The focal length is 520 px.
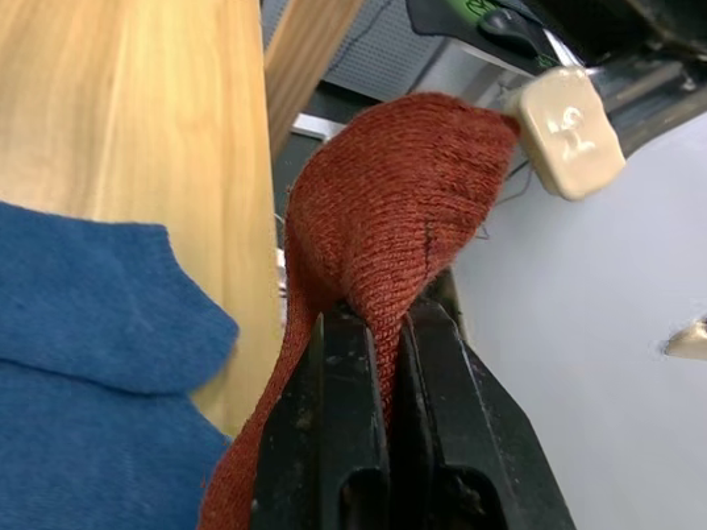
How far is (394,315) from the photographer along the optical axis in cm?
7.7

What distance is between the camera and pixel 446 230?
0.089 metres

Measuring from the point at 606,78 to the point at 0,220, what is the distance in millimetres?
247

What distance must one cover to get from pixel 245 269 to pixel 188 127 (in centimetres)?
11.7

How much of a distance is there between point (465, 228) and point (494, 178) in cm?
1.1

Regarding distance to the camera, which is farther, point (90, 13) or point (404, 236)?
point (90, 13)

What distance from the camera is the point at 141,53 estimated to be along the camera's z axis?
361 mm

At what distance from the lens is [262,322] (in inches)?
11.24

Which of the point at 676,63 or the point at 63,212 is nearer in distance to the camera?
the point at 676,63

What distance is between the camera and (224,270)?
0.292 m

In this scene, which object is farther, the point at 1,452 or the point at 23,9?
the point at 23,9

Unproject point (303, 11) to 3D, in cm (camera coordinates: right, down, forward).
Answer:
(-3.6, -18.4, 36.6)

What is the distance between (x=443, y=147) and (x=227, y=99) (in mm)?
324

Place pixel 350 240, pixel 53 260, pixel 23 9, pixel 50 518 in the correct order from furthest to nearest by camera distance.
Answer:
pixel 23 9 → pixel 53 260 → pixel 50 518 → pixel 350 240

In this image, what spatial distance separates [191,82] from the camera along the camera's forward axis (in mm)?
370

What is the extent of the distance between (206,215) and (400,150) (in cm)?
23.9

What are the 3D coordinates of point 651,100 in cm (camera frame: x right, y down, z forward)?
(6.1, -3.4, 10.7)

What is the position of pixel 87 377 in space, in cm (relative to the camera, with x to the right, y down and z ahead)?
(-11.5, 4.9, 21.7)

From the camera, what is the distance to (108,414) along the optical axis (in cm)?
21.9

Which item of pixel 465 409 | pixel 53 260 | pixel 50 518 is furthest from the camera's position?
pixel 53 260

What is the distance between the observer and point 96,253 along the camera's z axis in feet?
0.819

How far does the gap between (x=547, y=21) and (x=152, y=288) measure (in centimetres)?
21.3

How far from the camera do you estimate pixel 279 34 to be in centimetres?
38.7
